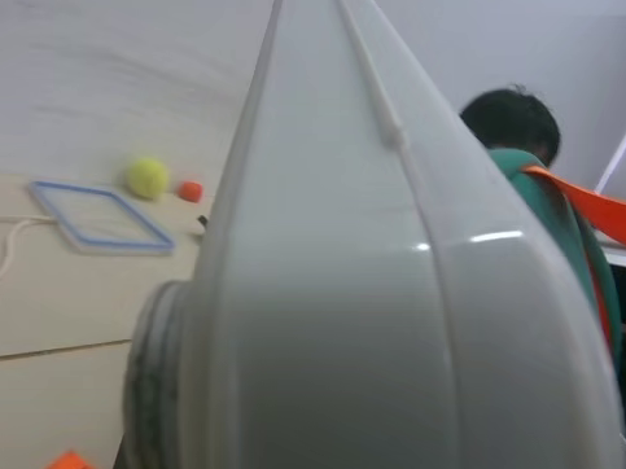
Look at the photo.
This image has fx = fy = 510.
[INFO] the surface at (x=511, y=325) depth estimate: 2.0 inches
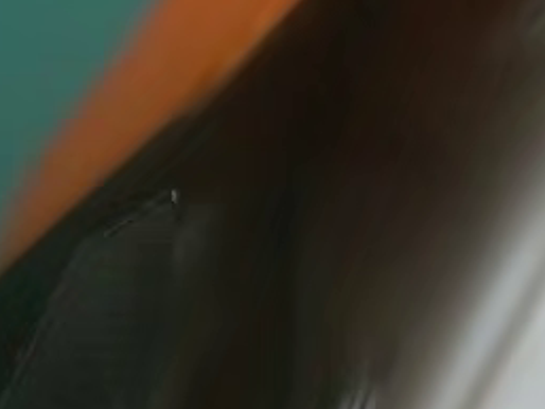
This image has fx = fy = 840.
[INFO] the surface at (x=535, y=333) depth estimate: 2.5 inches
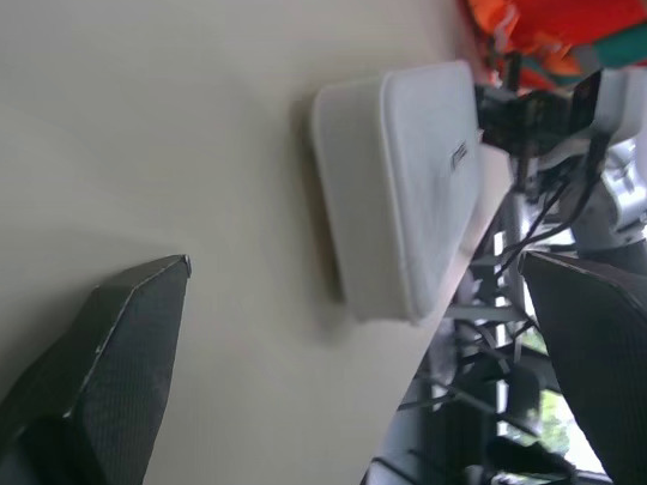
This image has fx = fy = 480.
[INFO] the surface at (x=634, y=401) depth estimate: 2.7 inches
